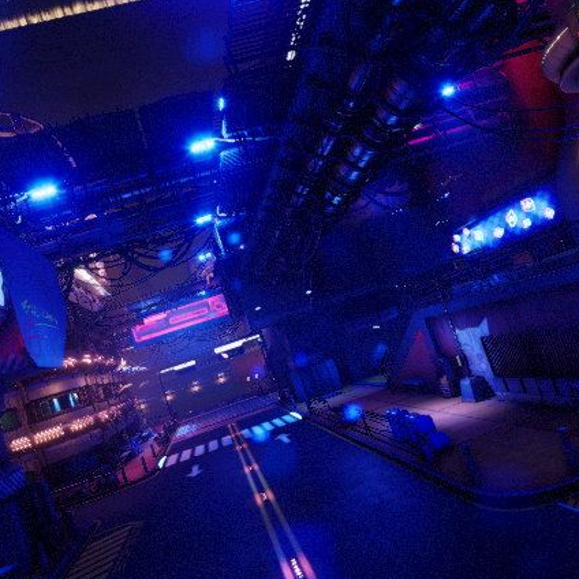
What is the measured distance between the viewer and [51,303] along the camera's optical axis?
20.5 m

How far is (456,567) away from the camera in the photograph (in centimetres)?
877

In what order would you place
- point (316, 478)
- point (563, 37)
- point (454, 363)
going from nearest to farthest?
1. point (316, 478)
2. point (563, 37)
3. point (454, 363)

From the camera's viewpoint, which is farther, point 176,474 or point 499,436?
point 176,474

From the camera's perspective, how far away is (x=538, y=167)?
32227mm

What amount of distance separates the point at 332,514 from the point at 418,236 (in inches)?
1288

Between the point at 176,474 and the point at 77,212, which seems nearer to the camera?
the point at 176,474

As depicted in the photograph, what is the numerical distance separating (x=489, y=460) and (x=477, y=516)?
303cm

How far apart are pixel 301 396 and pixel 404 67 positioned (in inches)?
1161

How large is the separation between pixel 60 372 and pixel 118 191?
14.8 meters

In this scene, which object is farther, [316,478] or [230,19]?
[316,478]

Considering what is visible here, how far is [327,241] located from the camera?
137 feet

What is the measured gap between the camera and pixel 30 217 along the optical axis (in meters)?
24.8

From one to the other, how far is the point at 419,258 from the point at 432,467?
2963 cm

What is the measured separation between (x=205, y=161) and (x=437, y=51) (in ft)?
61.3

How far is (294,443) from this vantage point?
78.1ft

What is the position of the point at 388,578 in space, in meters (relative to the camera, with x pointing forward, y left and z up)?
(8.99, -2.05, -6.08)

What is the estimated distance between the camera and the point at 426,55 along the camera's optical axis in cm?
1146

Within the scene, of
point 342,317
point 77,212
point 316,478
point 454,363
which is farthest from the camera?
point 342,317

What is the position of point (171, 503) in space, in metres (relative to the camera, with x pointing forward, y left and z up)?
(19.16, 5.51, -9.97)

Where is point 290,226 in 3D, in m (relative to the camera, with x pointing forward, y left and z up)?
(23.98, 0.07, 3.33)

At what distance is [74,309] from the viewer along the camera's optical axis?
127 ft

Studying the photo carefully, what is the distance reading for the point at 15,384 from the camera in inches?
1158
